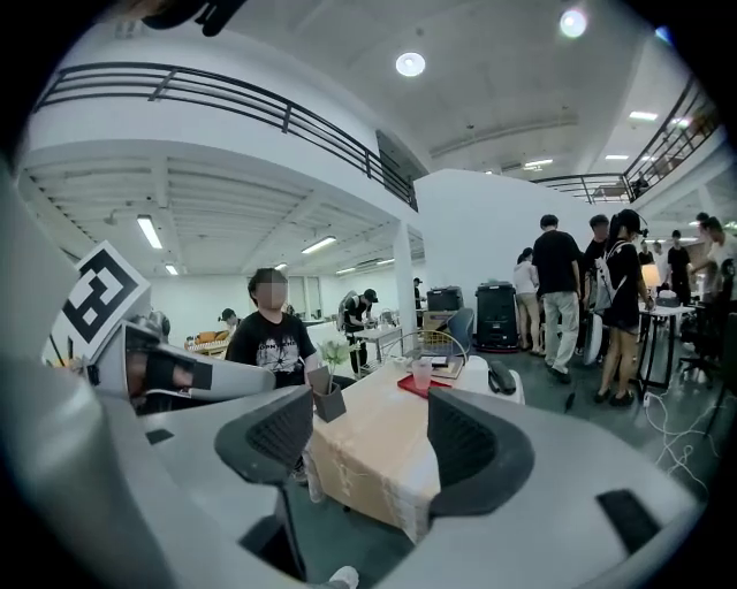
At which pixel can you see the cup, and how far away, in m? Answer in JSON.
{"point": [420, 374], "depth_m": 0.61}
